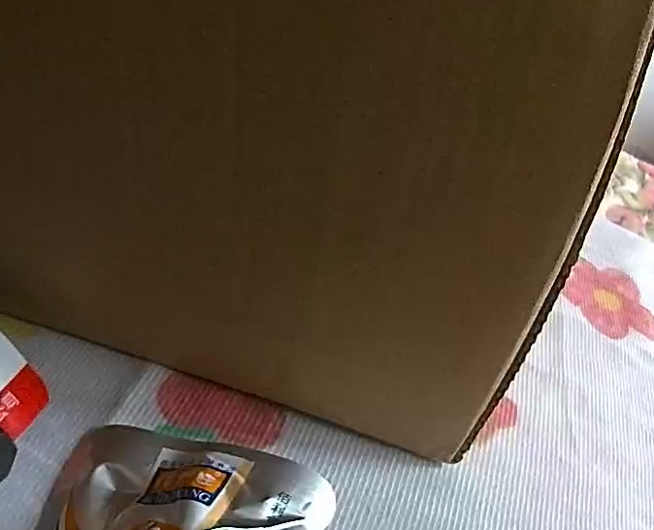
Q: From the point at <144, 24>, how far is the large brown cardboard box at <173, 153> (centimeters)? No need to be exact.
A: 3
